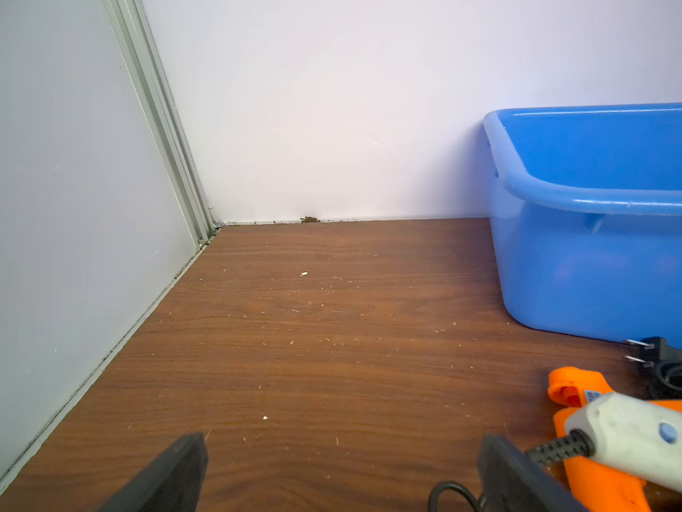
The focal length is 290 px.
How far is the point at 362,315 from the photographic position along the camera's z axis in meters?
0.286

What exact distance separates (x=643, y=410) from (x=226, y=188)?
1.763ft

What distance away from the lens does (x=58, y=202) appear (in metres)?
0.283

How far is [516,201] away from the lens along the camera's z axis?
0.230m

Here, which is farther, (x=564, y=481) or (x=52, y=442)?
(x=52, y=442)

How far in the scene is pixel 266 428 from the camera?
200 mm

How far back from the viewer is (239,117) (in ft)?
1.465

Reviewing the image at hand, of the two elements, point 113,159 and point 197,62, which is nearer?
point 113,159

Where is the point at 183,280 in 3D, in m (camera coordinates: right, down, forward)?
(-0.204, 0.031, 0.365)

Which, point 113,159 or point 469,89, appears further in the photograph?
point 469,89

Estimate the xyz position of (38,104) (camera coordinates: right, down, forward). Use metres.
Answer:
(-0.281, -0.131, 0.271)

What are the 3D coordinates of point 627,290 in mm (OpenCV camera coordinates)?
(199, 23, 203)

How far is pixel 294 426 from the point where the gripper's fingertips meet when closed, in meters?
0.127

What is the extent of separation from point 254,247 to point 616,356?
40.2cm

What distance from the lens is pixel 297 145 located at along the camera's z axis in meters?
0.456

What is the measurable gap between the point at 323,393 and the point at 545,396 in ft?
0.537

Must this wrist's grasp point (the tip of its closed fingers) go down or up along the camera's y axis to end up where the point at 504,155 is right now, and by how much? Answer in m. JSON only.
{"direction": "up", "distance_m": 0.134}

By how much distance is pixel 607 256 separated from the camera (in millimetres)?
192

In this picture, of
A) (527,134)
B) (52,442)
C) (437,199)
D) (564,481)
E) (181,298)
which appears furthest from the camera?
(437,199)

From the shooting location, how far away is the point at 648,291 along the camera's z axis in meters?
0.199

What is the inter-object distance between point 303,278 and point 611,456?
283 millimetres

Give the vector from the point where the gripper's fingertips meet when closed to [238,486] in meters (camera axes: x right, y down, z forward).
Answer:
(-0.063, 0.078, 0.079)

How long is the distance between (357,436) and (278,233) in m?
0.308

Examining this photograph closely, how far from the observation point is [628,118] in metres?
0.367

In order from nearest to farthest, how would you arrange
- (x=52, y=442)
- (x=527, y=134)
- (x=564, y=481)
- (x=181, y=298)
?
(x=564, y=481) → (x=52, y=442) → (x=181, y=298) → (x=527, y=134)

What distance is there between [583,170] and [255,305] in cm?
45.4

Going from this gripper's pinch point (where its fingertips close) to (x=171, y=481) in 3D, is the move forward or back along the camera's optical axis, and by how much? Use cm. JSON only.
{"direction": "back", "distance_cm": 2.2}
